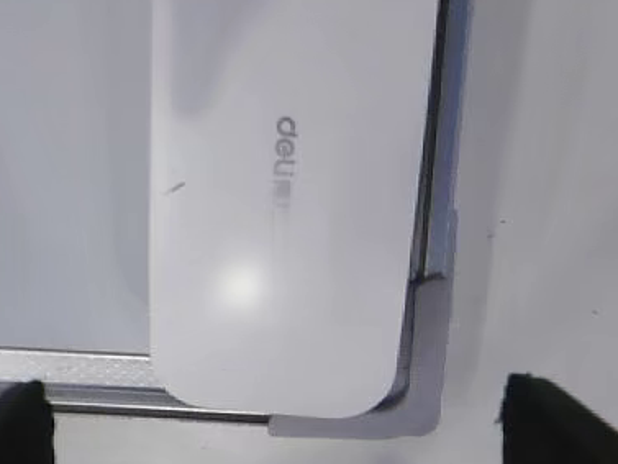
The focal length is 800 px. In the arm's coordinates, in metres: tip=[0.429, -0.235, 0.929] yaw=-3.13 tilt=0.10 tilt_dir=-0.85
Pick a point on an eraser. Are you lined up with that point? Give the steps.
Eraser: at (294, 145)
Where the gripper would land: (288, 265)
Gap right in the image ≈ 0.001 m
Gap up in the image ≈ 0.028 m
Image right, in the arm's axes = (cos(yaw), sin(yaw)) = (cos(-3.13), sin(-3.13)) = (-1.000, -0.012)
Image up, in the arm's axes = (-sin(yaw), cos(yaw)) = (0.012, -1.000)
Move = gap right × image right + gap up × image up = 0.001 × (-1.000, -0.012) + 0.028 × (0.012, -1.000) = (-0.001, -0.028) m
Target = tip + move = (0.429, -0.235) + (-0.001, -0.028) = (0.428, -0.263) m
Length of the move = √((-0.001)² + (-0.028)²) = 0.028 m
Lined up (within 0.02 m)? 0.028 ≥ 0.02, so no
